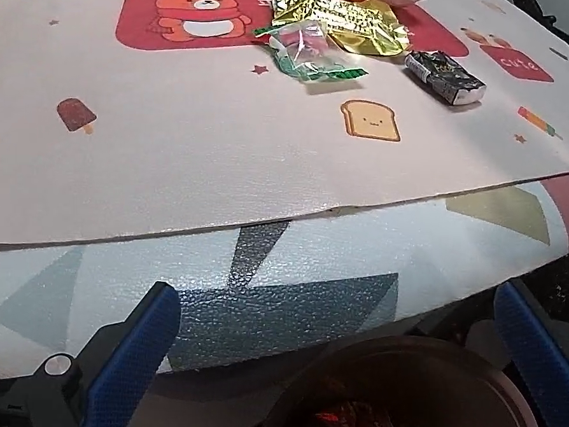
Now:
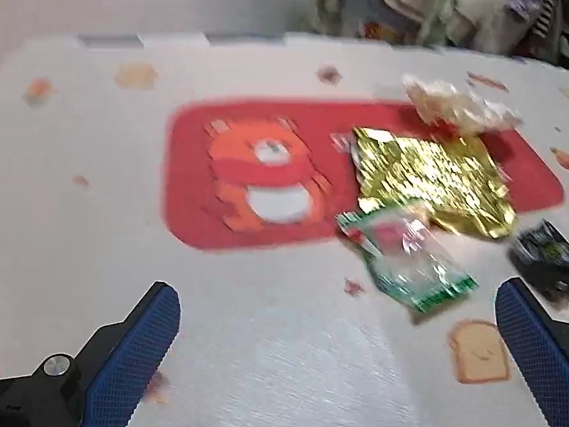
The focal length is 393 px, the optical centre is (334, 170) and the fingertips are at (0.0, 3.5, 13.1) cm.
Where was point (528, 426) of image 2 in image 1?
[419, 178]
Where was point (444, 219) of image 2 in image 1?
[344, 41]
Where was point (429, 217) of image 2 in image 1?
[329, 34]
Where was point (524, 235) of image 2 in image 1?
[416, 52]
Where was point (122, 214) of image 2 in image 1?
[83, 36]
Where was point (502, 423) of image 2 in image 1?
[389, 167]
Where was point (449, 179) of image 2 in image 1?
[351, 17]
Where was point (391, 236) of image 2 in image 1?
[294, 38]
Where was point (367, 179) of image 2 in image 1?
[280, 12]
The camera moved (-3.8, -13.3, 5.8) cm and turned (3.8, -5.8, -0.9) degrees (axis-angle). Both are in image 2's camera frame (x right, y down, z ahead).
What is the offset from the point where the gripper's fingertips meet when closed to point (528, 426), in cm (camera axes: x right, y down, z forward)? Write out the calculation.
In image 1: (419, 178)
Lens distortion: too large to triangulate
Depth ≈ 17.9 cm
Right of the camera ≈ 11.8 cm
Down from the camera ≈ 15.5 cm
From the fingertips = (right, down, depth) - fingertips = (11.8, 15.5, 17.9) - (0.0, 3.5, 13.1) = (11.8, 12.0, 4.8) cm
Would closing now pinch that exact spot? no
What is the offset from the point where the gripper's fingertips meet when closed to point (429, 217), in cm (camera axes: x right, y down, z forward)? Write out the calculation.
In image 1: (329, 34)
Lens distortion: small
Corrected for the turn = (329, 34) rotated by (-3.8, 5.8, 0.9) degrees = (370, 62)
Disparity in y = 62 - 217 = -155 px
Pixels from centre = 62 - 170 = -108 px
Depth = (focal length * move down - pixels from centre * move ahead) / disparity = (393 * (-13.3) - (-108) * 5.8) / (-155) = (-5226.9 - (-626.4)) / (-155) = -4600.5 / (-155) = 29.7 cm
Right of the camera ≈ 7.4 cm
Down from the camera ≈ 3.6 cm
From the fingertips = (right, down, depth) - fingertips = (7.4, 3.6, 29.7) - (0.0, 3.5, 13.1) = (7.4, 0.1, 16.6) cm
Would closing now pinch that exact spot? no
